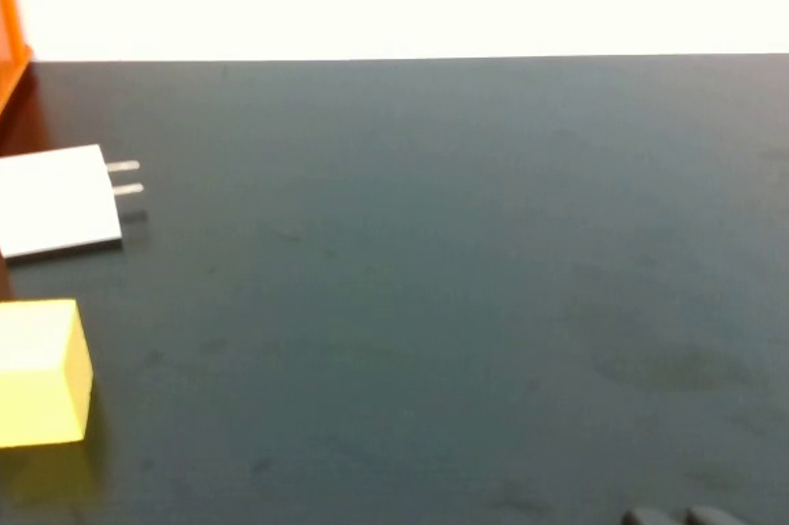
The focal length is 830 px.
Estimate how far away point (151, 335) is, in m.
0.347
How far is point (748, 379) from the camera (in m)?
0.335
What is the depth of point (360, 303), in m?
0.368
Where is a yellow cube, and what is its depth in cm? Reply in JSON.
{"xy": [22, 374], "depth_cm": 27.8}
